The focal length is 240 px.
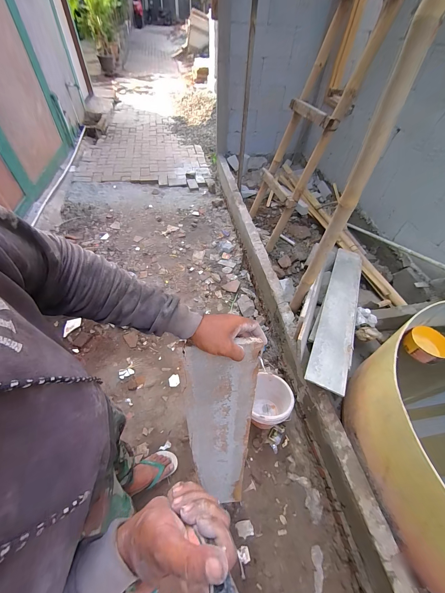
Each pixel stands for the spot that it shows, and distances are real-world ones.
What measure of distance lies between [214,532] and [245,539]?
1059 mm

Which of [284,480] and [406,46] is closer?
[406,46]

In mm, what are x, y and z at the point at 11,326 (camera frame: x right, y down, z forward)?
(-193, 27, 217)

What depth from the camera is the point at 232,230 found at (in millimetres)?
2334

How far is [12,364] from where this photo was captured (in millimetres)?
199

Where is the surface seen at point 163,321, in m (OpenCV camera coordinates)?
(-0.097, 0.041, 0.391)

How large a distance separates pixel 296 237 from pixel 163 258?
1163mm

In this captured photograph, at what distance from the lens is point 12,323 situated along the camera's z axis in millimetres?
221

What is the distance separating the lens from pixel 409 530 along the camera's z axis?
74.3cm

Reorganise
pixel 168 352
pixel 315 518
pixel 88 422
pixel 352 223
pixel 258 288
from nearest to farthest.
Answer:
pixel 88 422, pixel 315 518, pixel 168 352, pixel 258 288, pixel 352 223

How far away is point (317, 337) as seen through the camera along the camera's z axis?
46.32 inches

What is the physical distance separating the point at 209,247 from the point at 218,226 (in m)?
0.334

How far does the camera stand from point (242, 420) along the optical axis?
0.631 metres

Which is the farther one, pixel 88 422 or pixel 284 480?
pixel 284 480

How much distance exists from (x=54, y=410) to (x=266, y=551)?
123.9cm

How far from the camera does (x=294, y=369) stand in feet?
4.182

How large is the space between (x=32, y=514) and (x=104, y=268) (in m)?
0.286

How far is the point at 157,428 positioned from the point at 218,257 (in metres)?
1.382

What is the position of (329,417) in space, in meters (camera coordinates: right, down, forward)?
(0.458, 0.520, 1.015)

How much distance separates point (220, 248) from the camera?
214.7cm

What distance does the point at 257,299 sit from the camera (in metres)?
1.755

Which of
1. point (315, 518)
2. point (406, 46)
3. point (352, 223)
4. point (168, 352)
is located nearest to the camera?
point (406, 46)

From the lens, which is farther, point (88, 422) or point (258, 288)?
point (258, 288)
